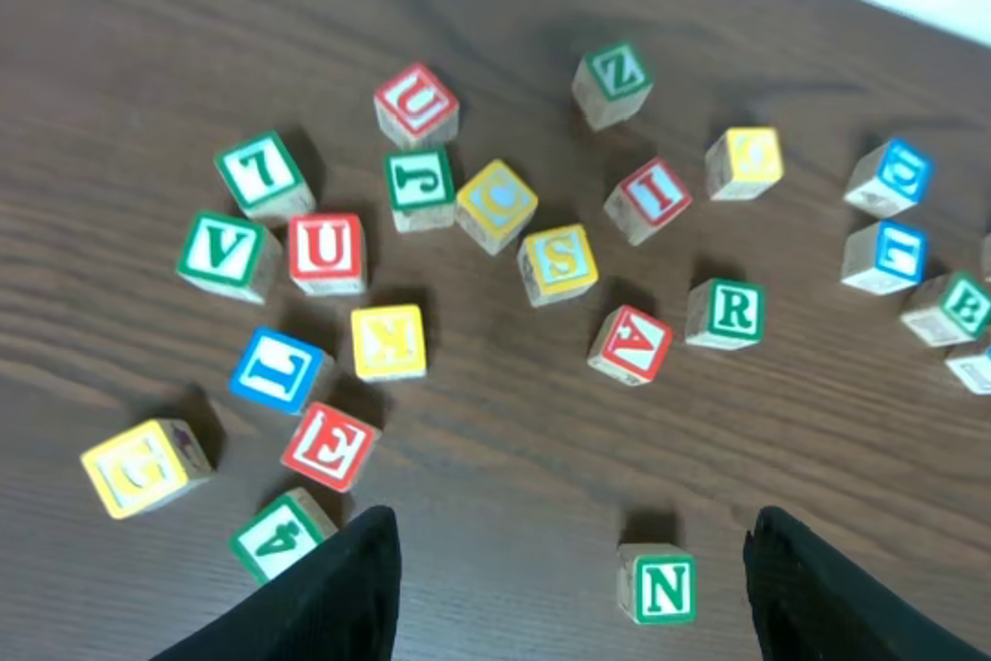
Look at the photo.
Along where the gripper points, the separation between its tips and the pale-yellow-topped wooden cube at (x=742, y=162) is 25 cm.
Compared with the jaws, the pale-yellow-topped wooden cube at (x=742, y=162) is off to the right.
